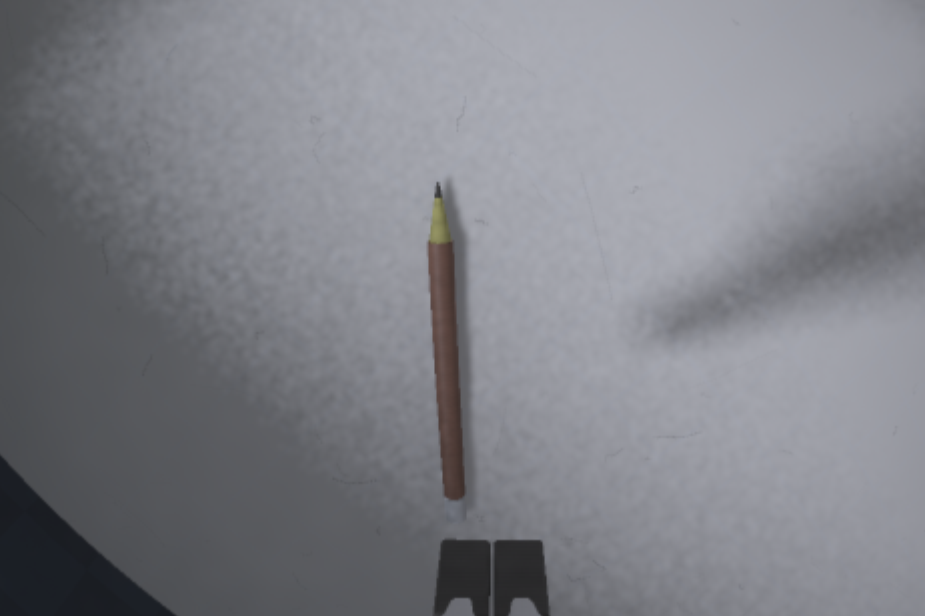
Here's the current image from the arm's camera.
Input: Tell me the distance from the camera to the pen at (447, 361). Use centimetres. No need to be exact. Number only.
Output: 18
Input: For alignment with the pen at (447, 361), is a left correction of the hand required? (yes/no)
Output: yes
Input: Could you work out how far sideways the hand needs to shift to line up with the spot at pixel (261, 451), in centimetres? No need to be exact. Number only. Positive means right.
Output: -9
